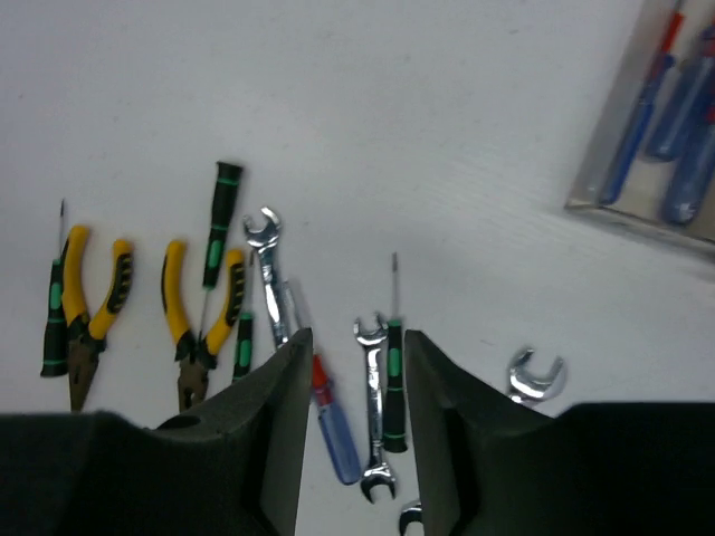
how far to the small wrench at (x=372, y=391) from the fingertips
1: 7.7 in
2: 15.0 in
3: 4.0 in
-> 1
